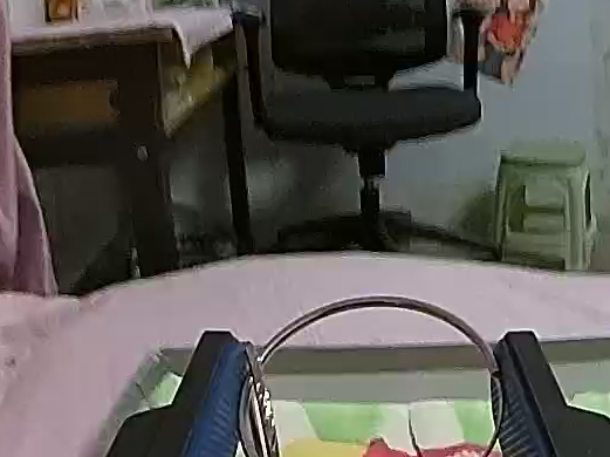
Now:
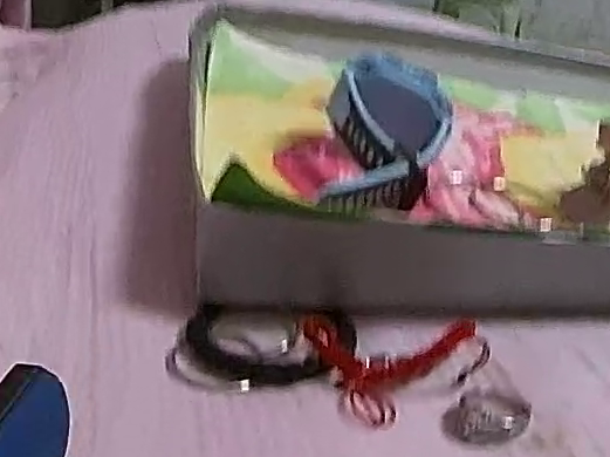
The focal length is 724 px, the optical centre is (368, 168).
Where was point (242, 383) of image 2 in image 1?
out of view
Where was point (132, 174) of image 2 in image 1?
out of view
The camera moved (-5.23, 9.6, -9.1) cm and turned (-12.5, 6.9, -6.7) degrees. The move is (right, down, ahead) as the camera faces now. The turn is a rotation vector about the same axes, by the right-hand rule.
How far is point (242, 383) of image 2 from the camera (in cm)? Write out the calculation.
In image 1: out of view, so can't triangulate
Estimated depth ~ 18.8 cm
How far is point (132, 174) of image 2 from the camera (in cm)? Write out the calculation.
In image 1: out of view, so can't triangulate
Estimated depth ~ 28.3 cm
